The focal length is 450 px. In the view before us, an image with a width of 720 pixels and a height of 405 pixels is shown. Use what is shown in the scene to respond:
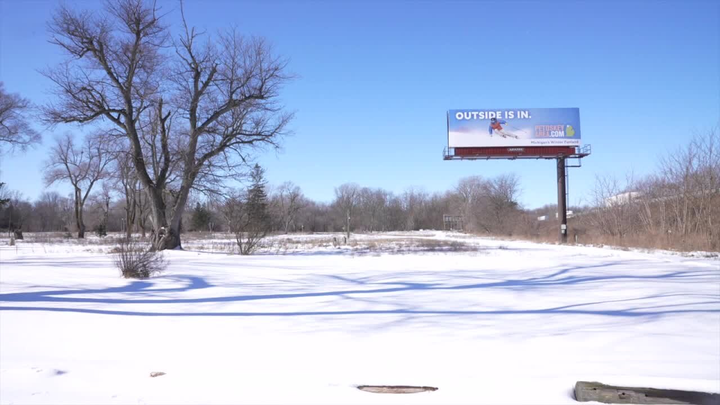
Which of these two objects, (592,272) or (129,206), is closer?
(592,272)

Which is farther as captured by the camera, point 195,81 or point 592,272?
point 195,81

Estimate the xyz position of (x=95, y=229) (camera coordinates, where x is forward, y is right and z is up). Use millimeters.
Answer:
(72312, -42312, -4272)

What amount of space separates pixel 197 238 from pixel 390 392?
47.3 meters

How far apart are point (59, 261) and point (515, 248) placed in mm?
22638

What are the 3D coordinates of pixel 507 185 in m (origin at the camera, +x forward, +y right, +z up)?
(70.06, 22.87, 2.57)

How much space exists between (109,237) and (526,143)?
137ft

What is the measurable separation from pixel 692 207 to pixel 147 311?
30.1m

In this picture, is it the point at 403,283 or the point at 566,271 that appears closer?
the point at 403,283

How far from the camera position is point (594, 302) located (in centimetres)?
784

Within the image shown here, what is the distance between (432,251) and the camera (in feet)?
77.3

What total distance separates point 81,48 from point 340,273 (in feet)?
54.7

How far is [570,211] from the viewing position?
3944cm

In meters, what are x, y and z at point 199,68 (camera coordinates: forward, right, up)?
(21.64, -7.68, 6.39)

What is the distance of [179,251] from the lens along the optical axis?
2108cm

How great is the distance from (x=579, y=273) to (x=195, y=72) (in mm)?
18619

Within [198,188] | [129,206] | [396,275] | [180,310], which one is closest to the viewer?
[180,310]

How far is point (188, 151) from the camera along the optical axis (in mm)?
21516

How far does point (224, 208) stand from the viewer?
71.2ft

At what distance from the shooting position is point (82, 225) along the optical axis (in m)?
47.5

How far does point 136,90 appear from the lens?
21.0m

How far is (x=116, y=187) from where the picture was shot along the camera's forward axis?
42.9m

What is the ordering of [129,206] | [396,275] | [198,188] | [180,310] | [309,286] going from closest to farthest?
[180,310] < [309,286] < [396,275] < [198,188] < [129,206]
